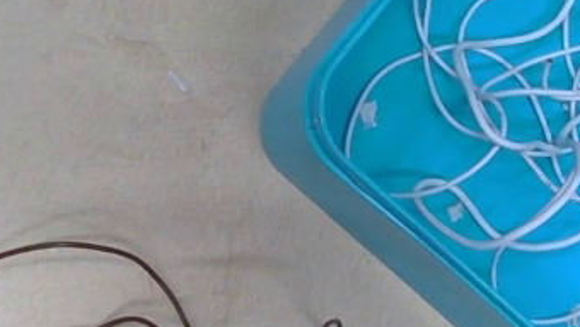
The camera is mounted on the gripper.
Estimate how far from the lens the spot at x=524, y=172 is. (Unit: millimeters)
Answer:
About 287 mm
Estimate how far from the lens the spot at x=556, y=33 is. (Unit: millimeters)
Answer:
About 292 mm
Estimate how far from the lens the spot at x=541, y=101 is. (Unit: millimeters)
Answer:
About 289 mm
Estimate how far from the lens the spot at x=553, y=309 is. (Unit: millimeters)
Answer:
About 288 mm
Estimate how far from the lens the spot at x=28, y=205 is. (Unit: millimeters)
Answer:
About 239 mm
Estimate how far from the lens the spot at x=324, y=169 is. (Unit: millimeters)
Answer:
About 217 mm
